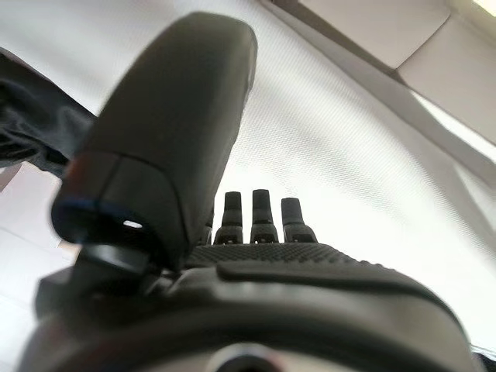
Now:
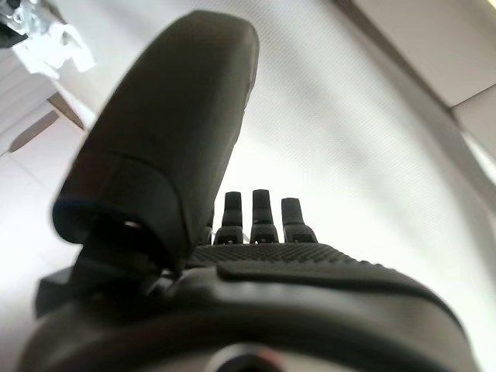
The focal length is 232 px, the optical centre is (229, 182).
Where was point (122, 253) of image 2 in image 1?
on the gripper
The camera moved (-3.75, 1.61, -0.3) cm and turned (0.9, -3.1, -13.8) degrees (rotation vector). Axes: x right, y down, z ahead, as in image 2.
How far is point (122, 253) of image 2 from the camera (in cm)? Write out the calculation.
Match in image 1: it moves with the camera, so can't triangulate
Estimated depth: about 5.1 cm
